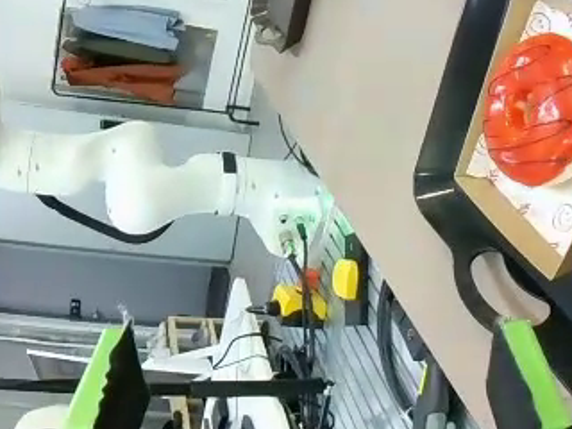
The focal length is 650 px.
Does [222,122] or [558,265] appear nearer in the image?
[558,265]

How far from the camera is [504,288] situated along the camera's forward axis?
0.417 meters

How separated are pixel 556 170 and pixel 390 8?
363 mm

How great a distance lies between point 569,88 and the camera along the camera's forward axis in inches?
13.04

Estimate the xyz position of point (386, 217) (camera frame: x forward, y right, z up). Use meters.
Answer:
(0.627, 0.098, -0.003)

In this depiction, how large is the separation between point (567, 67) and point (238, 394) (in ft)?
2.251

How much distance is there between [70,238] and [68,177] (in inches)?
158.80

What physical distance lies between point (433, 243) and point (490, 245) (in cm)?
9.5

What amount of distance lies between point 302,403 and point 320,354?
10.6 centimetres

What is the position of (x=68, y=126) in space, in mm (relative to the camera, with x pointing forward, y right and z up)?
(4527, -1590, 626)

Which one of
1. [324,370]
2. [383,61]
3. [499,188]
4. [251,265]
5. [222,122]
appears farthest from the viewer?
[222,122]

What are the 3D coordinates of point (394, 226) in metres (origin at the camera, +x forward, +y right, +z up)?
(0.615, 0.103, -0.012)

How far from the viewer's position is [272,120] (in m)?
4.321

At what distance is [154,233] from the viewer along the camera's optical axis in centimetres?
114.2

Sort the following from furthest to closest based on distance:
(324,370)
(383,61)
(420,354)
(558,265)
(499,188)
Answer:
(324,370) > (420,354) > (383,61) > (499,188) > (558,265)

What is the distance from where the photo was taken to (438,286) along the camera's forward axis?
52.2cm

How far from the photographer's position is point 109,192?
110.3cm

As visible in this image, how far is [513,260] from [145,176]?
0.783 m

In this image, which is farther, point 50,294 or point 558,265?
point 50,294

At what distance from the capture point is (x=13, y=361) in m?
3.813

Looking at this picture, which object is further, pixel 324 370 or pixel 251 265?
pixel 251 265

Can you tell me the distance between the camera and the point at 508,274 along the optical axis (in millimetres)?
424

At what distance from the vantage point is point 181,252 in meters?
5.082
